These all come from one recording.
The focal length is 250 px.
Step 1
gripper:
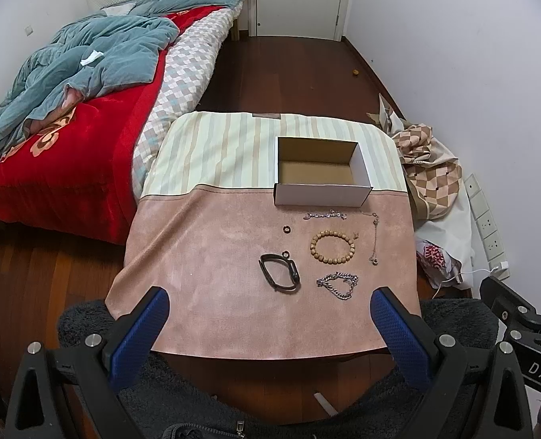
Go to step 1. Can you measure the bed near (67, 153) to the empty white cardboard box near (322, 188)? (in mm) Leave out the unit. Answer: 646
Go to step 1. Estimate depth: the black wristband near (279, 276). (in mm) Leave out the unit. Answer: 408
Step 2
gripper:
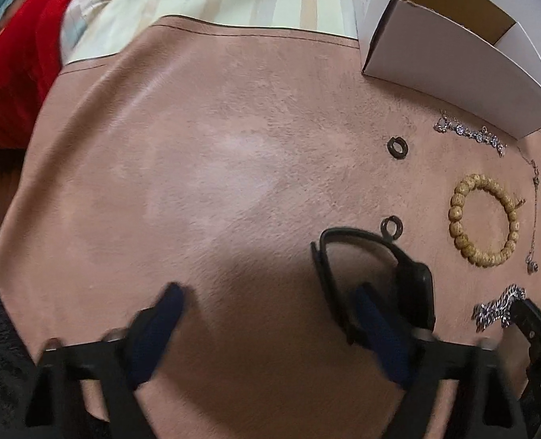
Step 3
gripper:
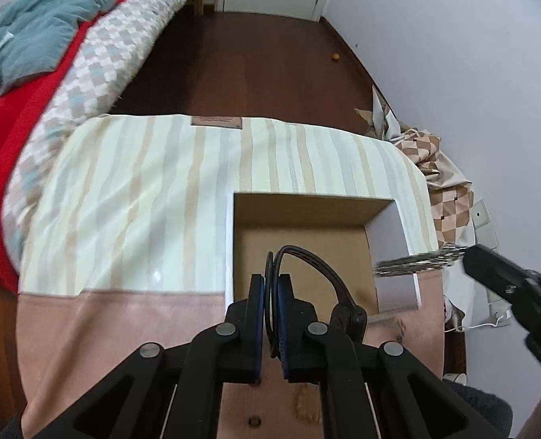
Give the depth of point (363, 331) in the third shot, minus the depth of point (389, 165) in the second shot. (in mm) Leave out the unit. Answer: -21
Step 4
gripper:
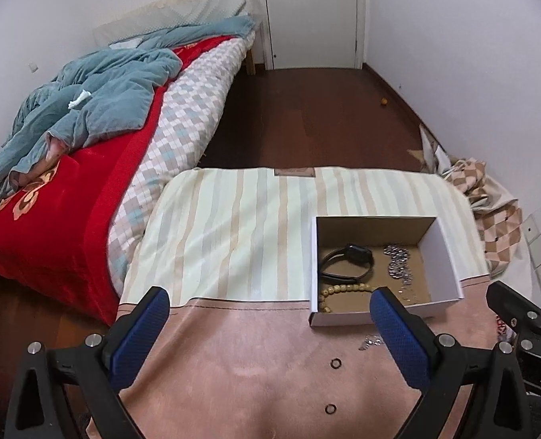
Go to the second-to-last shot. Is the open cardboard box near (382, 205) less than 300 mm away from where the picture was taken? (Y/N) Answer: Y
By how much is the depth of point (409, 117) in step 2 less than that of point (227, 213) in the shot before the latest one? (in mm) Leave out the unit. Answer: 67
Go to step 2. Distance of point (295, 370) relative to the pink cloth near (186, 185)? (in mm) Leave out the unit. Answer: 120
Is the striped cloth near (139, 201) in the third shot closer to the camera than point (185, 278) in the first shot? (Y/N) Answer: Y
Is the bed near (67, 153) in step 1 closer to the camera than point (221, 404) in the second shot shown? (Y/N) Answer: N
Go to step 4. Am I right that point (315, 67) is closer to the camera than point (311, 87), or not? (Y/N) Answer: N
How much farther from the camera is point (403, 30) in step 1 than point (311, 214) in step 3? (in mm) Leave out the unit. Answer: 708
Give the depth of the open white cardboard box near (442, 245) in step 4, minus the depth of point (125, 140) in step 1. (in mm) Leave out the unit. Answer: -224
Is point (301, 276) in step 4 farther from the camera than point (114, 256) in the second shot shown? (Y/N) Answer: Y
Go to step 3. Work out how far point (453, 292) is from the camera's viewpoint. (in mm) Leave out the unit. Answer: 559
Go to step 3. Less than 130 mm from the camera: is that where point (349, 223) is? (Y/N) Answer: N
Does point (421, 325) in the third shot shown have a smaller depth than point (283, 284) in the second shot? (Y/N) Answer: N
